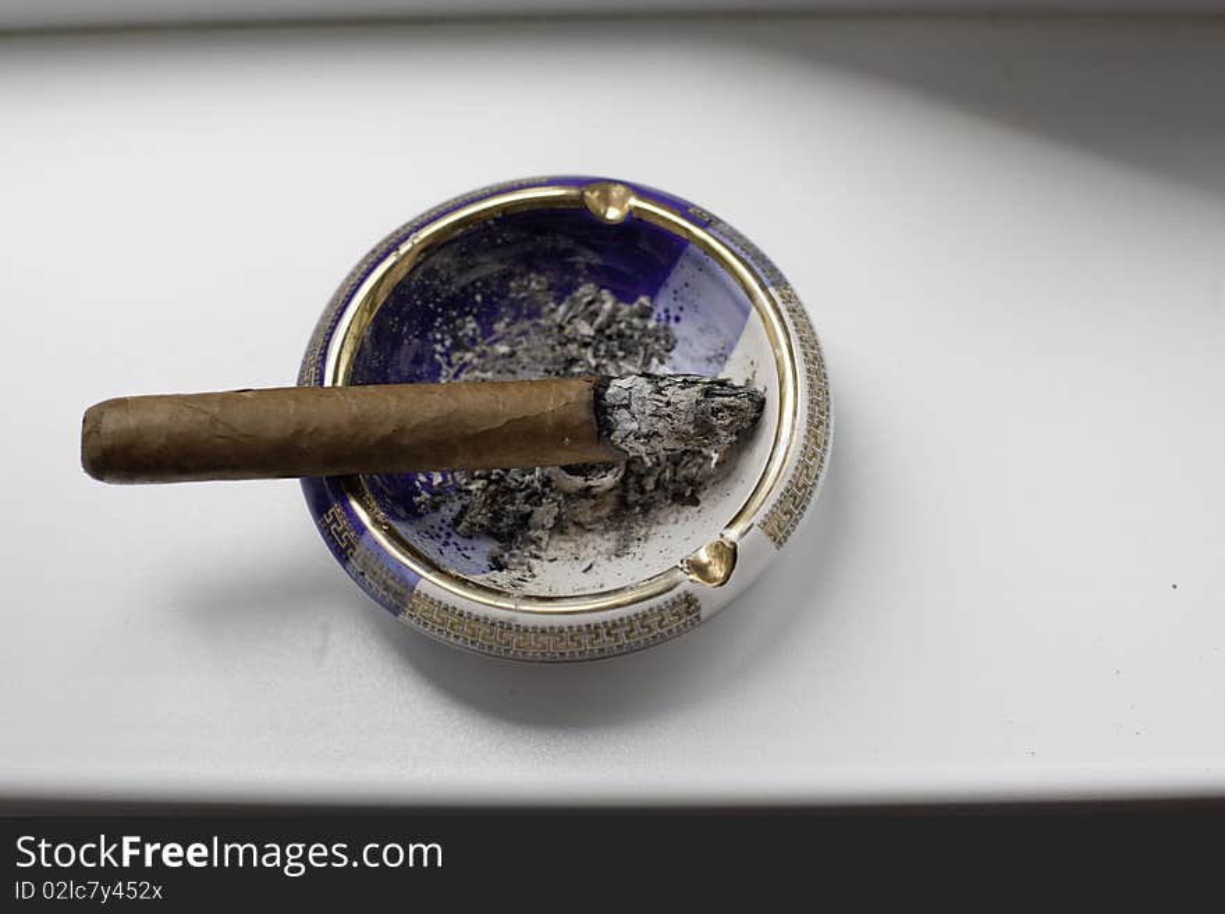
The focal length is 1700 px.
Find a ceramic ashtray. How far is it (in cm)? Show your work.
Position in the image: (570, 323)
Edges: (436, 636), (699, 210)
Size in the image = sqrt((699 - 436)^2 + (636 - 210)^2) = 501 px
Actual size: about 10.6 cm
Distance from the camera = focal length * actual size / size in the image = 1700 * 10.6 / 501 = 36.0 cm
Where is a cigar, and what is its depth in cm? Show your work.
Position in the image: (409, 425)
Edges: (81, 441), (760, 408)
Size in the image = sqrt((760 - 81)^2 + (441 - 408)^2) = 680 px
Actual size: about 13.4 cm
Distance from the camera = focal length * actual size / size in the image = 1700 * 13.4 / 680 = 33.5 cm
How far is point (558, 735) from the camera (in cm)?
35.6
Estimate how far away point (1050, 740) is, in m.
0.357
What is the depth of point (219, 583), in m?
0.371
